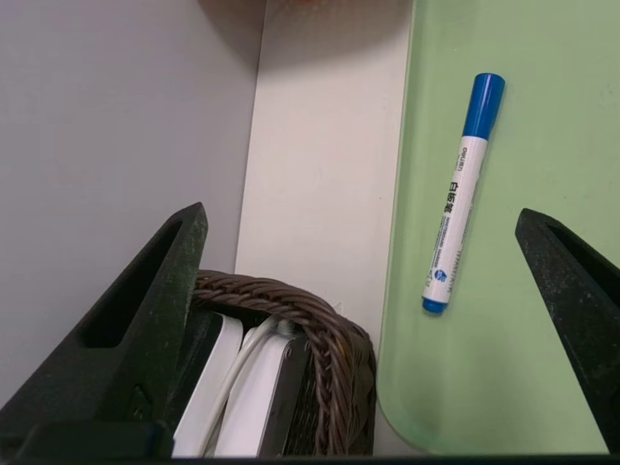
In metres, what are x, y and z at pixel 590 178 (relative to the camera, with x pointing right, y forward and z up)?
(0.148, 0.211, 0.028)

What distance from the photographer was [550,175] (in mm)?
223

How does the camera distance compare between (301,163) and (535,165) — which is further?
(301,163)

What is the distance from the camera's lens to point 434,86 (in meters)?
0.274

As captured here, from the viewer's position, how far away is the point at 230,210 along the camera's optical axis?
38.1 centimetres

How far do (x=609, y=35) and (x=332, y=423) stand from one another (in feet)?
0.799

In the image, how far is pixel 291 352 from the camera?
26.2 cm

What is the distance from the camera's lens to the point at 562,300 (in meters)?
0.095

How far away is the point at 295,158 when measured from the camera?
353 millimetres

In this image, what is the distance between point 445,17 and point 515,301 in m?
0.191

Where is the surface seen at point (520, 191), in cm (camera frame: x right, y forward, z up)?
(12.1, 23.2, 2.3)

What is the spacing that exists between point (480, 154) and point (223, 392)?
216mm

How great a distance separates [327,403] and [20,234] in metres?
0.211

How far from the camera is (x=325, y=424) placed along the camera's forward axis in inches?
7.35

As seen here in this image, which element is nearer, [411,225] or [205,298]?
[205,298]

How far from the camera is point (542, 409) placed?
212 millimetres

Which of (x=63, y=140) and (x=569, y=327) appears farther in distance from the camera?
(x=63, y=140)

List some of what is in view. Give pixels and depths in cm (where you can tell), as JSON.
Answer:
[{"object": "white cord", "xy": [234, 371]}, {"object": "marker", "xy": [463, 193], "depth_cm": 23.8}]
